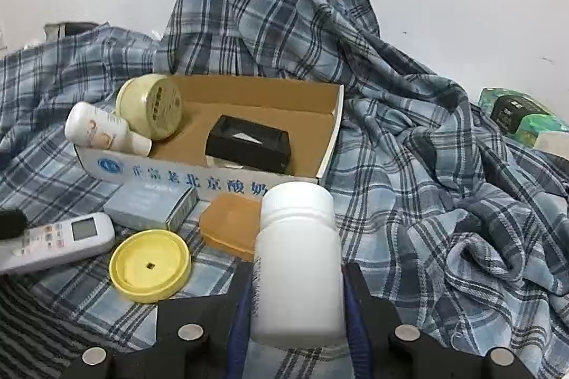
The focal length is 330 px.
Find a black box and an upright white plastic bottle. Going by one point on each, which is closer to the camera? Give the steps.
Black box: pixel (249, 145), depth ≈ 25.7 cm
Upright white plastic bottle: pixel (298, 263), depth ≈ 10.4 cm
Depths: 10.4 < 25.7
Closer to the camera: upright white plastic bottle
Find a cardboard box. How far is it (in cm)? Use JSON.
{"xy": [211, 179], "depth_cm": 24.5}
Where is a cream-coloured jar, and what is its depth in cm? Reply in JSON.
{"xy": [151, 106], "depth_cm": 30.1}
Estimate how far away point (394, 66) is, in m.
0.336
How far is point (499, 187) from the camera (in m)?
0.251
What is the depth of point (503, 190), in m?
0.244
